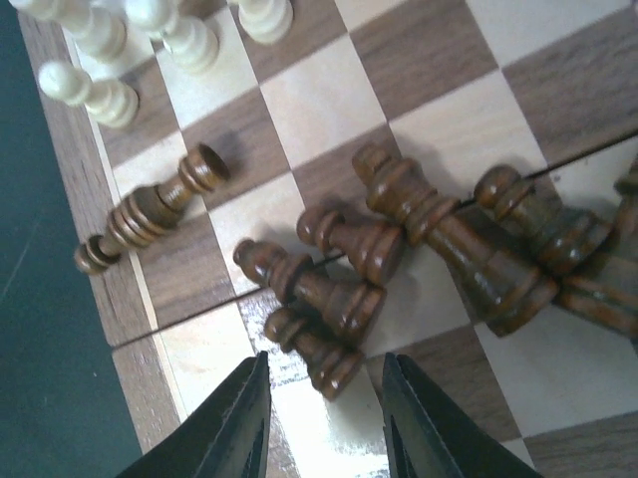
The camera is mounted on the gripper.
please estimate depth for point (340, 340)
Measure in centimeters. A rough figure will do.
Estimated at 10 centimeters.

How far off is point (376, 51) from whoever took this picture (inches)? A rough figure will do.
Point (376, 51) sits about 4 inches away.

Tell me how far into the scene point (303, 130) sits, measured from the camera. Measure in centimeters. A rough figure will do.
Estimated at 11 centimeters.

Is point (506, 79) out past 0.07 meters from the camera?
Yes

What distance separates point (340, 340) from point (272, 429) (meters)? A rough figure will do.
Approximately 0.04 meters.

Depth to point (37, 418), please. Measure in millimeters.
Point (37, 418) sits about 178 millimeters away.

